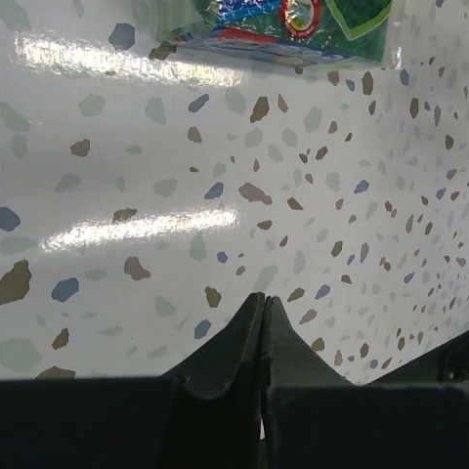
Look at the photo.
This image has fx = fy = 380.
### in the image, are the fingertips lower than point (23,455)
No.

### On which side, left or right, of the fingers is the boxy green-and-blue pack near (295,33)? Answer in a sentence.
For alignment with the boxy green-and-blue pack near (295,33), the direction of travel is right.

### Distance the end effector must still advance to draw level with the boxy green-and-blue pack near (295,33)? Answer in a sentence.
Counting only the direction the gripper points, the boxy green-and-blue pack near (295,33) is ahead of the jaw tips by 4.9 inches.

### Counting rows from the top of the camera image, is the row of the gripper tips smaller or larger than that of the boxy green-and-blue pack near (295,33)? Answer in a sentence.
The row number is larger for the gripper tips.

